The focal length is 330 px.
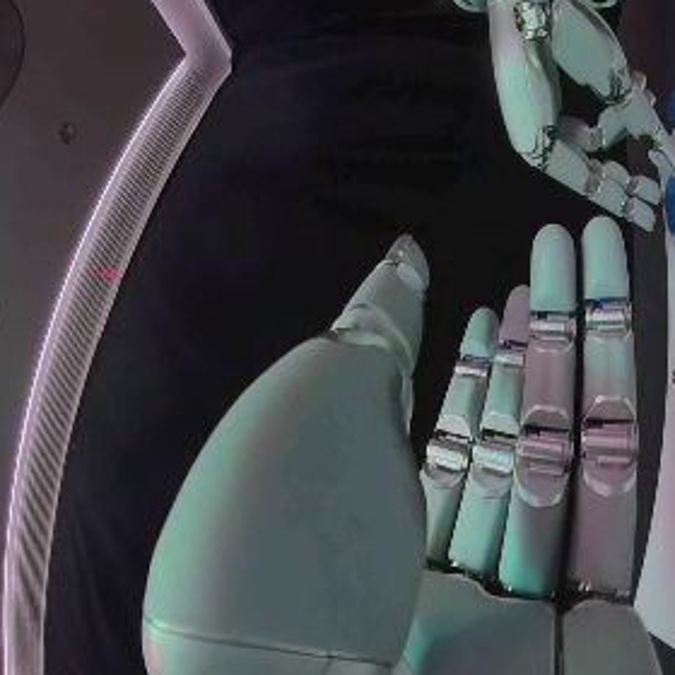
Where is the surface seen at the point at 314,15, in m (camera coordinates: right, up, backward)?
(-0.131, 1.092, -1.153)

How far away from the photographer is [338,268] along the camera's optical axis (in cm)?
75.8

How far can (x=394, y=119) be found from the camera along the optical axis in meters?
0.841

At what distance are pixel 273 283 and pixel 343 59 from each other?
745 mm

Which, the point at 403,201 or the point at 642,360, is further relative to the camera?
the point at 403,201

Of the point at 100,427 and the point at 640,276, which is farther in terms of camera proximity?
the point at 100,427

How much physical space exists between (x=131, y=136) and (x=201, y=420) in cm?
106.5

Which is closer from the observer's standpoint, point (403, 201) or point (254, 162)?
point (403, 201)

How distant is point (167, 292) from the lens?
3.317 ft

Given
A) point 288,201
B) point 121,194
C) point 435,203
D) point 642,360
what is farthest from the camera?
point 121,194

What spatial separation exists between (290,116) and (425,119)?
1.557 feet

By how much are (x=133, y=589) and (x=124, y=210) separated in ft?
3.610

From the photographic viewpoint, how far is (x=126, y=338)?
3.447ft

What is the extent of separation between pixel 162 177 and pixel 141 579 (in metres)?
1.211

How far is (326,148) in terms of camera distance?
90.3 cm

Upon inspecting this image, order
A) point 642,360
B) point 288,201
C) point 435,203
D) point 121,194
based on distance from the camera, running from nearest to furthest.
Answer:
point 642,360
point 435,203
point 288,201
point 121,194

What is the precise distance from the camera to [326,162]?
884 mm

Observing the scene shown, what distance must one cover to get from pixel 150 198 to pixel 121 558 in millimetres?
1084

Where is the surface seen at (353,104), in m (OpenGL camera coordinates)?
(0.034, 0.578, -0.926)

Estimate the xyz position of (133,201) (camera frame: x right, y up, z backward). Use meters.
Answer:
(-0.846, 0.459, -1.187)

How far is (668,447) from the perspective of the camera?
163 millimetres

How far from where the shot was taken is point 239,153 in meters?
1.080

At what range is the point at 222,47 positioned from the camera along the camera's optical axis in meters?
1.369
